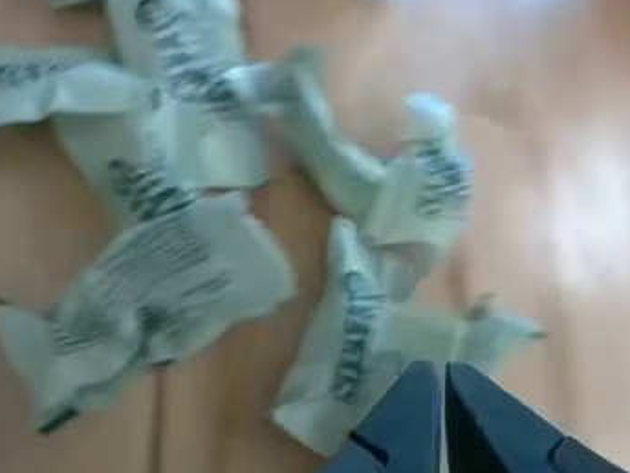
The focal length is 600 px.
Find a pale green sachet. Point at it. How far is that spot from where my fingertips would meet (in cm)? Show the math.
Where the fingertips would meet: at (454, 394), depth ≈ 10.9 cm
Pale green sachet: at (191, 275), depth ≈ 12.2 cm
Ahead = object depth - fingertip depth = 12.2 - 10.9 = 1.3 cm
Right of the fingertips ≈ -5.2 cm
Down from the fingertips ≈ -2.2 cm
Total distance = √(ahead² + right² + down²) = √(1.3² + (-5.2)² + (-2.2)²) = 5.8 cm
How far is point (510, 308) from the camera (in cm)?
19.1
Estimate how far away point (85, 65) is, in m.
0.128
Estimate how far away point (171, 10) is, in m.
0.142
